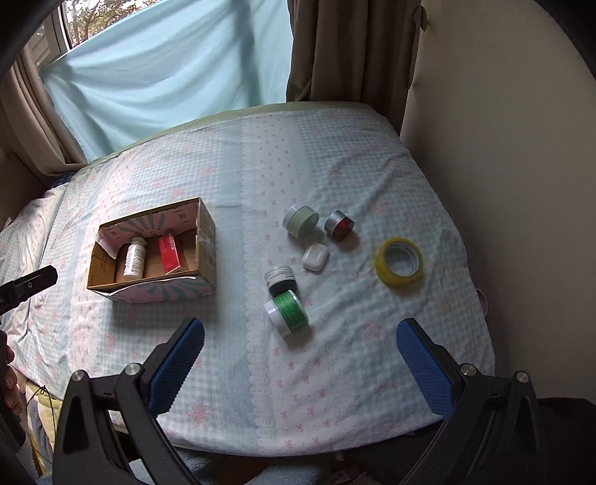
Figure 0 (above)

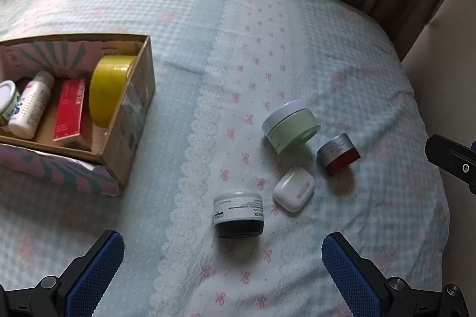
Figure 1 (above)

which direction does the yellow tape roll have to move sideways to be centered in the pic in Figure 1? right
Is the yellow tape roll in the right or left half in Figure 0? right
